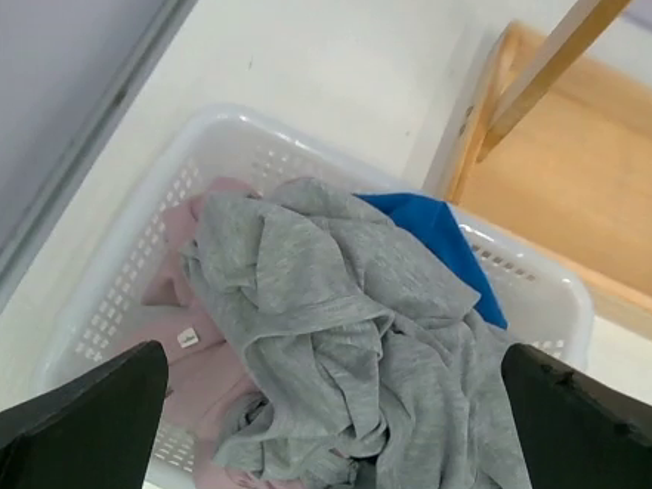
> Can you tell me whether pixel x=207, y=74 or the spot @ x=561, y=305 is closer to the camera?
The spot @ x=561, y=305
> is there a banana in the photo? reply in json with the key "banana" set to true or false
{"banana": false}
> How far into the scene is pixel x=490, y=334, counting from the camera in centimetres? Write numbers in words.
Forty centimetres
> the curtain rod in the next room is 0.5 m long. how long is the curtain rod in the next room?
0.5 m
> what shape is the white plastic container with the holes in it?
it's roughly rectangular with rounded corners.
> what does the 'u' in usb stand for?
universal
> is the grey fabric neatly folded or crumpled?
it's crumpled up in a loose heap.
